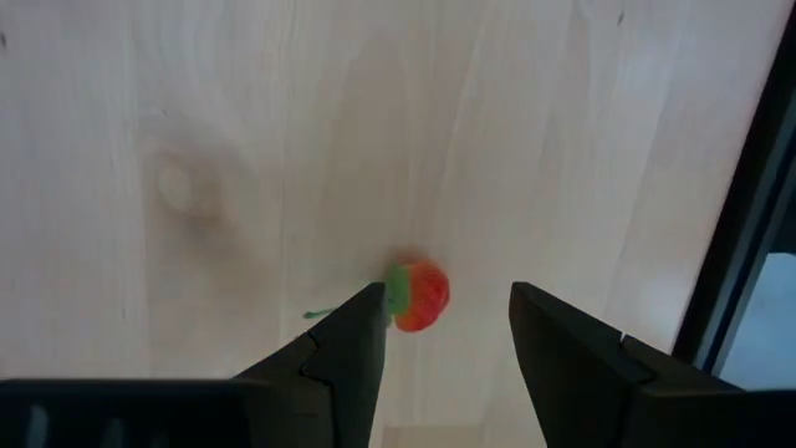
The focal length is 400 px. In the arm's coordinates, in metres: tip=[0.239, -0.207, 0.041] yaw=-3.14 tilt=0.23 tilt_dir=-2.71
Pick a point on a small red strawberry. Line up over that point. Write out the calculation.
Small red strawberry: pixel (418, 295)
Going straight down, the gripper lands at: (405, 253)
Gap right in the image: about 0.001 m
Gap up in the image: about -0.011 m
Image right, in the arm's axes = (cos(yaw), sin(yaw)) = (cos(-3.14), sin(-3.14)) = (-1.000, -0.002)
Image up, in the arm's axes = (-sin(yaw), cos(yaw)) = (0.002, -1.000)
Move = gap right * image right + gap up * image up = 0.001 * (-1.000, -0.002) + (-0.011) * (0.002, -1.000) = (-0.001, 0.011) m
New position = tip + move = (0.239, -0.207) + (-0.001, 0.011) = (0.238, -0.196) m
Length of the move = sqrt((-0.001)^2 + 0.011^2) = 0.011 m
Lined up to begin with (within 0.02 m)? 0.011 < 0.02, so yes
